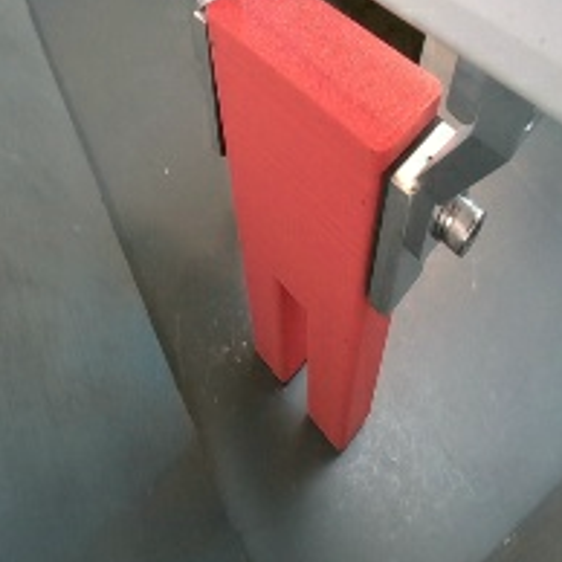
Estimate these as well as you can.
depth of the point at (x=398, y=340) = 25.3 cm.
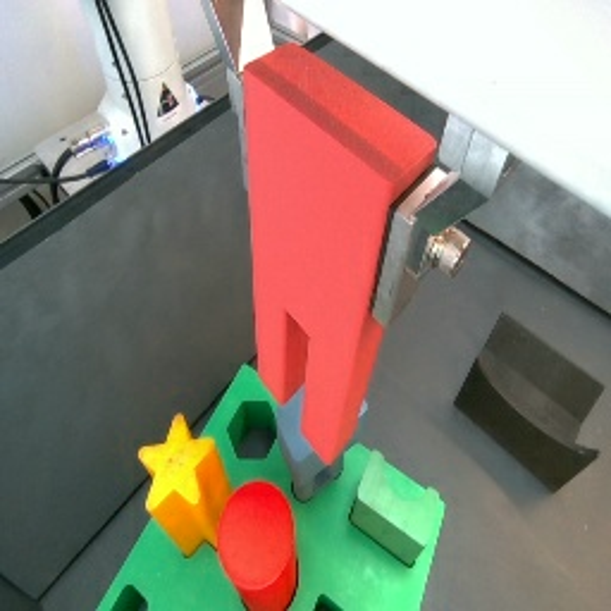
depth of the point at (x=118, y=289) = 38.7 cm.
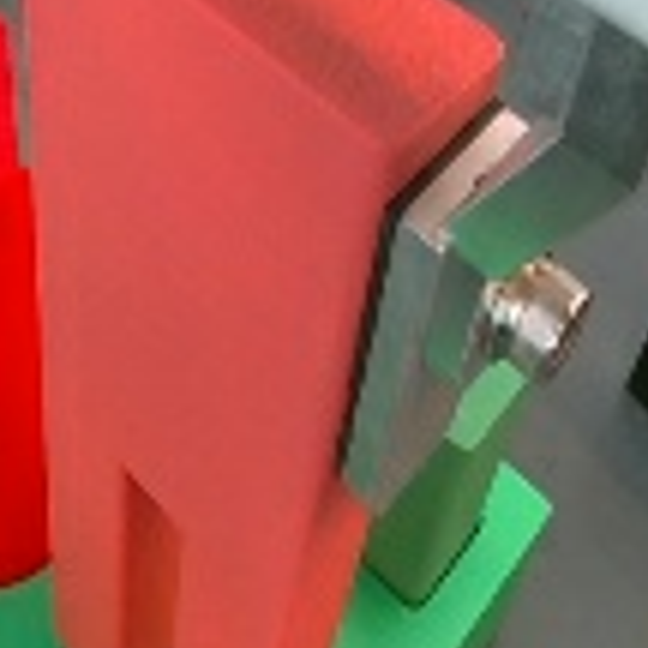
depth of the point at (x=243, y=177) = 12.1 cm.
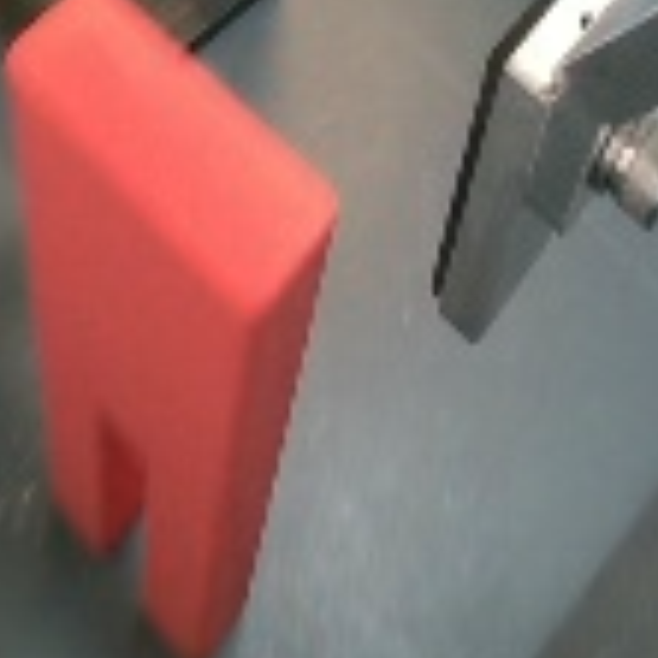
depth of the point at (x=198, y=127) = 17.0 cm.
